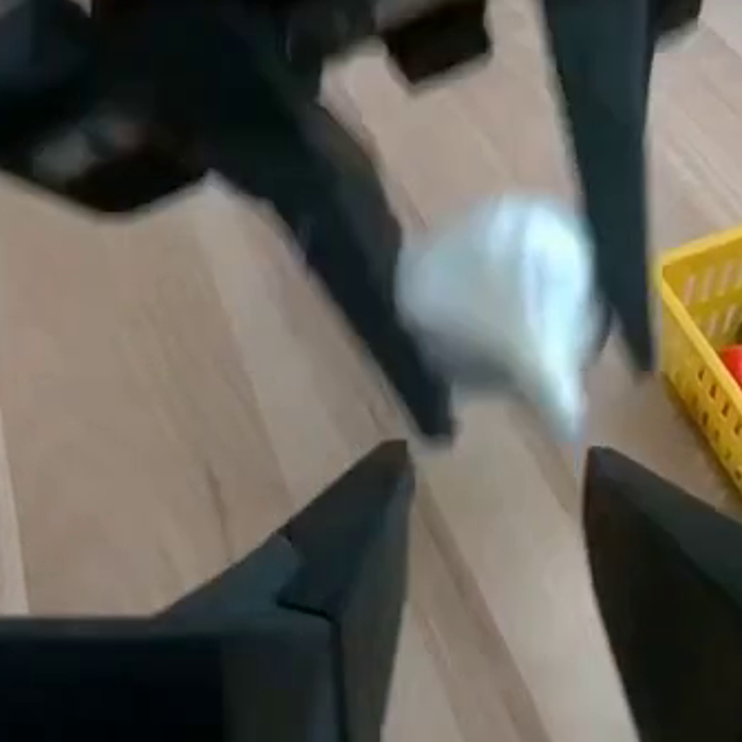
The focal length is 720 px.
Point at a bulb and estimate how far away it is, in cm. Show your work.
Location: (497, 299)
Opposite edges: (397, 282), (605, 334)
Size in the image = √((605 − 397)² + (334 − 282)²) = 214 px
Real size ≈ 3.5 cm
Depth = focal length × real size ÷ size in the image = 720 × 3.5 ÷ 214 = 11.8 cm
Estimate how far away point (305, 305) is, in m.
0.295
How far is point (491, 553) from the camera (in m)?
0.240
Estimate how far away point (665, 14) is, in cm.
13.2
